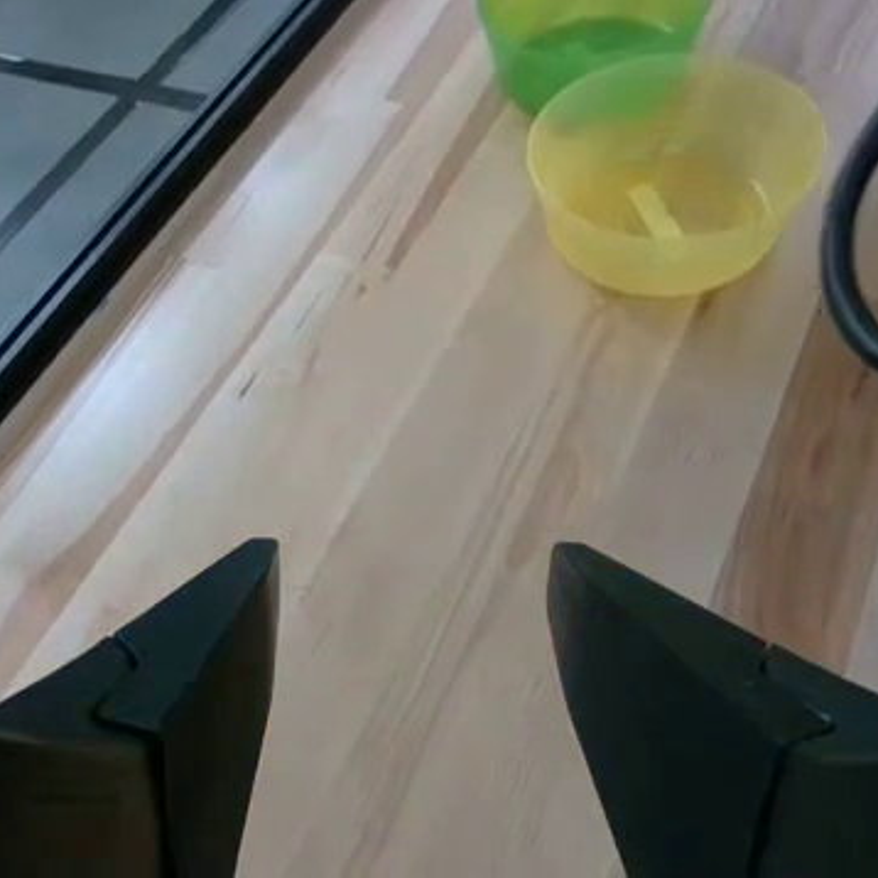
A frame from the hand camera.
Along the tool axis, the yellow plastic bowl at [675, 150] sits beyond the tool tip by 0.305 metres.
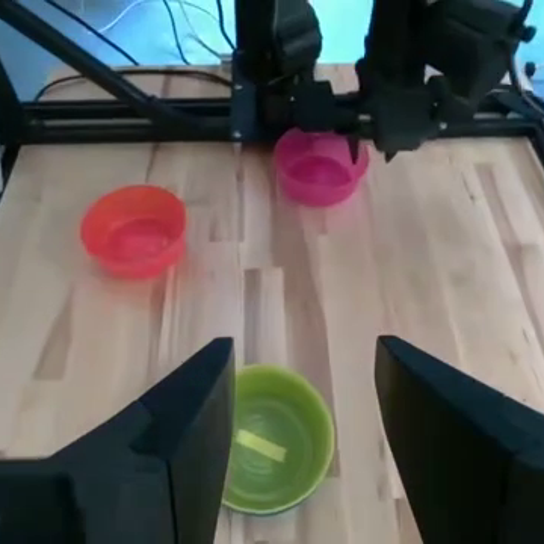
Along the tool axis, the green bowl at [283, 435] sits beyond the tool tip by 0.254 metres.
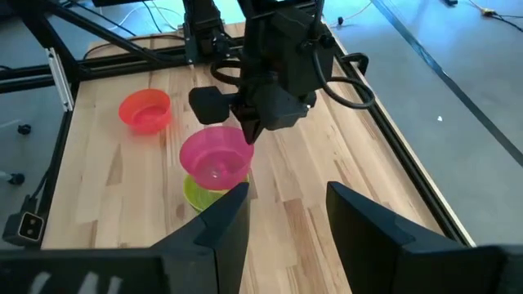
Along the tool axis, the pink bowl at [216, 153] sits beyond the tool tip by 0.351 metres.
